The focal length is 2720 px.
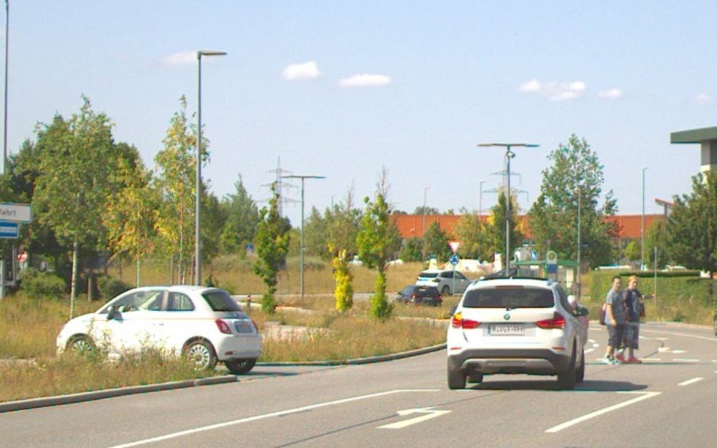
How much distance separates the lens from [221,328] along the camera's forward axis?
151ft

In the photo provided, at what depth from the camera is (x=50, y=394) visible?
1357 inches

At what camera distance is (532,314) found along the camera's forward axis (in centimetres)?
3700

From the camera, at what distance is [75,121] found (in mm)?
62322

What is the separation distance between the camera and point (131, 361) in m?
38.8

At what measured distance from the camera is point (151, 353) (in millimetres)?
41930

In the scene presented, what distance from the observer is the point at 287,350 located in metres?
46.6

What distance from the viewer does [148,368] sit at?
38.8 m
